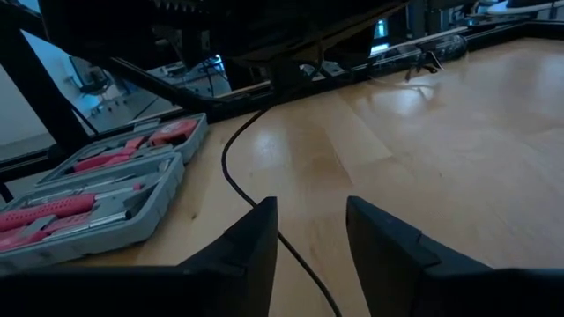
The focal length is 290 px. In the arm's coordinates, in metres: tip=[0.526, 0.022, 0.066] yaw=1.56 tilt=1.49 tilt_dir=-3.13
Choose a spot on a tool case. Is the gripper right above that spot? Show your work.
Tool case: pixel (97, 212)
Where the gripper would land: below the image
Offset right in the image ~ -0.192 m
Offset up in the image ~ 0.114 m
Image right, in the arm's axes = (cos(yaw), sin(yaw)) = (cos(1.56), sin(1.56)) = (0.011, 1.000)
Image up, in the arm's axes = (-sin(yaw), cos(yaw)) = (-1.000, 0.011)
Move = offset right * image right + offset up * image up = -0.192 * (0.011, 1.000) + 0.114 * (-1.000, 0.011) = (-0.116, -0.191) m
Target = tip + move = (0.526, 0.022) + (-0.116, -0.191) = (0.410, -0.169) m
Length of the move = sqrt((-0.116)**2 + (-0.191)**2) = 0.223 m
Lined up (within 0.02 m)? 0.223 >= 0.02, so no
